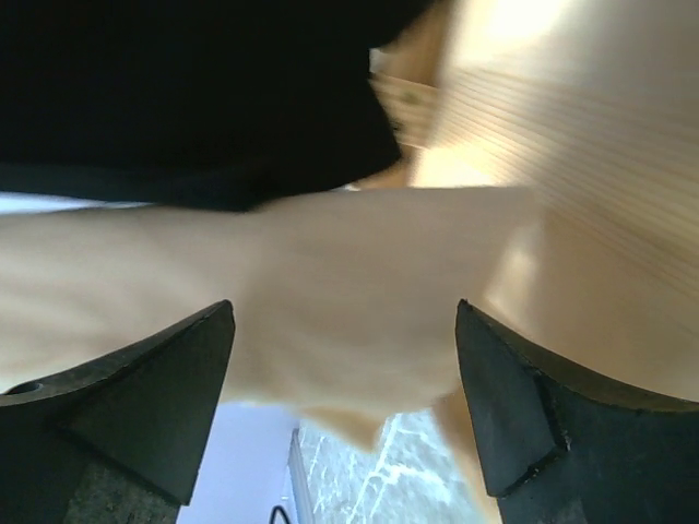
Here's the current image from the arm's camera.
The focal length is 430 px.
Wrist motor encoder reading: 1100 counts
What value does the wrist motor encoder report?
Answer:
1100 counts
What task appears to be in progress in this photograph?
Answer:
Apparently manipulating a cloth-like item
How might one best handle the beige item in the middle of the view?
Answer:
It should be held gently but securely near an edge, taking care not to snag or tear it.
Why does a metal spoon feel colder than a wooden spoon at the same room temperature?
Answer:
Metal conducts heat away from the hand more quickly than wood does.
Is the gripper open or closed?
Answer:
Open
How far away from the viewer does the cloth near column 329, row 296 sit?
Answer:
6.9 inches
